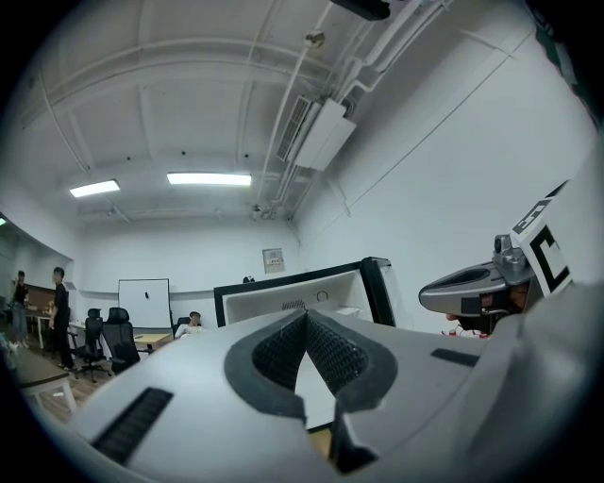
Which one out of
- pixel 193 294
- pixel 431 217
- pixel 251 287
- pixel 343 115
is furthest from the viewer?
pixel 193 294

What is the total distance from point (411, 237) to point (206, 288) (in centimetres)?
334.0

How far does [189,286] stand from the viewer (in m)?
2.23

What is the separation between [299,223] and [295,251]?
70.6 centimetres

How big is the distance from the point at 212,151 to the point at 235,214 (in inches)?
59.59

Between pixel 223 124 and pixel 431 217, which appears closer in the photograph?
pixel 431 217

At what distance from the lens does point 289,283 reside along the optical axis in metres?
0.35

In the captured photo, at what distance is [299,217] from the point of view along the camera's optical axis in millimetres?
3467

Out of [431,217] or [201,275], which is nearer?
[431,217]

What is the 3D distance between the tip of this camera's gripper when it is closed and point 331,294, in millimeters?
485

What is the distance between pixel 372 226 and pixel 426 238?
0.68 m

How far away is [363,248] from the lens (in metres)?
1.85

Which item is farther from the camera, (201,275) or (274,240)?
(274,240)

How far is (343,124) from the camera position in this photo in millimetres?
1487

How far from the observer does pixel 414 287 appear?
1229 millimetres

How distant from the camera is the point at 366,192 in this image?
69.92 inches

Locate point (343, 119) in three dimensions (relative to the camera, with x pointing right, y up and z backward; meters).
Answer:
(0.495, 1.473, -1.410)

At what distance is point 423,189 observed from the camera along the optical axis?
44.99 inches

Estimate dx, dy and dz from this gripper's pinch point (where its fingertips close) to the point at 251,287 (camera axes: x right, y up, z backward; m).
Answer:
(-0.138, -0.067, -0.224)

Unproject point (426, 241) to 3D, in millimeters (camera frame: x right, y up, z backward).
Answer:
(1201, -20, -1145)

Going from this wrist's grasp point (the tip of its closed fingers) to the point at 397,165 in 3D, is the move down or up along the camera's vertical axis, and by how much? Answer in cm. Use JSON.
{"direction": "up", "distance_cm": 90.1}

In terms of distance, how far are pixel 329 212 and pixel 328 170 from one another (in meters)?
0.78

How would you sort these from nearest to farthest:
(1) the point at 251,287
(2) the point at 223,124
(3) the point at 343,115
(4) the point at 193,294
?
(1) the point at 251,287 < (3) the point at 343,115 < (2) the point at 223,124 < (4) the point at 193,294

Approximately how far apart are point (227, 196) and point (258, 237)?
1.12m

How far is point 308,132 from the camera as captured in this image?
1580mm

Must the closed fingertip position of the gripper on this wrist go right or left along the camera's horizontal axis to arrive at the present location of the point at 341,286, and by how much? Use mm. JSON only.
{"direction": "right", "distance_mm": 126}

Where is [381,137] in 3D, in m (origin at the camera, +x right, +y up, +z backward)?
(1.009, 1.319, -1.473)
